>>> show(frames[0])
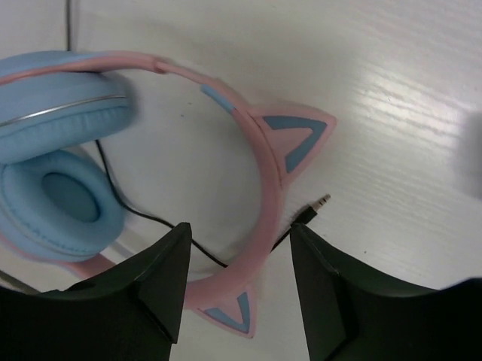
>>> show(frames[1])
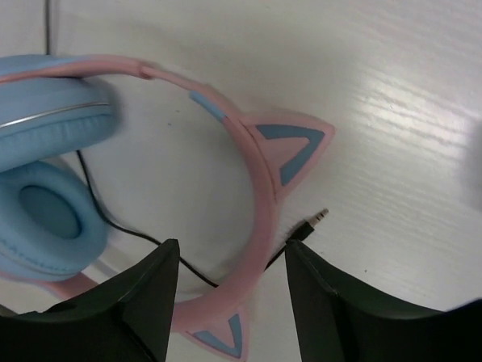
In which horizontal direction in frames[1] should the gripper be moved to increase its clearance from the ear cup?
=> right
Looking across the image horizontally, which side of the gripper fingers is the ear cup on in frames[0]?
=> left
